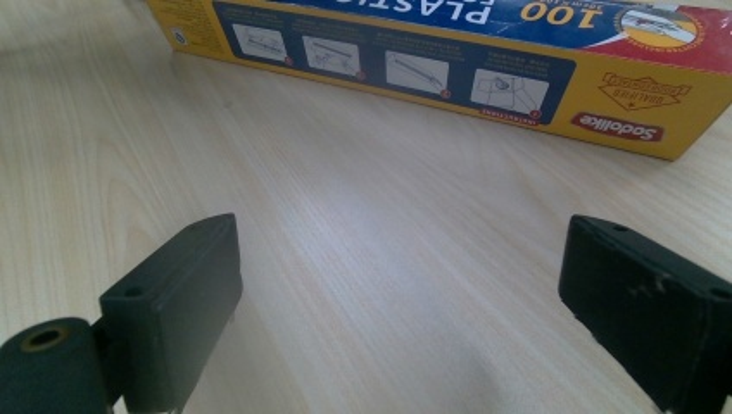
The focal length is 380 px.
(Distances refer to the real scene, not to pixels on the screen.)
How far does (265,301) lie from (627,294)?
135 mm

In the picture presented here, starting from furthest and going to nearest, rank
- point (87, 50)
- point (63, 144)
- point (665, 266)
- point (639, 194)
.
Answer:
point (87, 50) > point (63, 144) > point (639, 194) > point (665, 266)

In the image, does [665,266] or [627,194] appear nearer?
[665,266]

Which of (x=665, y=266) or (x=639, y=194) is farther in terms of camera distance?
(x=639, y=194)

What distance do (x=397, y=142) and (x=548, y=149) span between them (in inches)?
3.23

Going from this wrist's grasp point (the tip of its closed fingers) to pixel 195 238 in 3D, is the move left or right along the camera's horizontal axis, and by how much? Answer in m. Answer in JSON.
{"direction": "left", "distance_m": 0.046}

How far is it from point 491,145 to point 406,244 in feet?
0.258

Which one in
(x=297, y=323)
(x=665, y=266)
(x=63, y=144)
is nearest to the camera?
(x=665, y=266)

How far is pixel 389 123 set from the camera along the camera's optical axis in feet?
0.737

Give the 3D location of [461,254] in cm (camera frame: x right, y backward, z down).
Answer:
(4.4, -17.2, 2.2)

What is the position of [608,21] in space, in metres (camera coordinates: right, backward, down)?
(0.115, -0.176, -0.088)

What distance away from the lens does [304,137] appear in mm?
223

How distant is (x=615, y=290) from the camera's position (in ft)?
0.259

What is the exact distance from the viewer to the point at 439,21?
0.190m

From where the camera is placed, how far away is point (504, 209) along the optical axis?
0.605 ft

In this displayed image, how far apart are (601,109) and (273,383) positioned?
19.9 cm

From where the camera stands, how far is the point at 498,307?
157 mm

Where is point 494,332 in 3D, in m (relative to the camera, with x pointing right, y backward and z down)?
(0.052, -0.152, 0.051)

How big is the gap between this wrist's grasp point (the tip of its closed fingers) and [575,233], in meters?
0.047

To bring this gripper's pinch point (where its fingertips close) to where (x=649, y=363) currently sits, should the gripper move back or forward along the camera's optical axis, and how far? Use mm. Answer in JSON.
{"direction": "back", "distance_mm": 41}

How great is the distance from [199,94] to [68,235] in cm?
11.8

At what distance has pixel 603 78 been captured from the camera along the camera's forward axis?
17.5 centimetres

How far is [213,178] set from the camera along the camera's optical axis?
8.26 inches

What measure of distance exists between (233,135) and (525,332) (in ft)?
0.622

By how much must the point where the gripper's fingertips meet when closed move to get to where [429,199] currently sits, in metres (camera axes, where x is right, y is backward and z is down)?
(0.023, -0.079, -0.010)

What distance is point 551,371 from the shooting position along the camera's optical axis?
14.1 centimetres

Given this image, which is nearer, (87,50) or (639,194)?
(639,194)
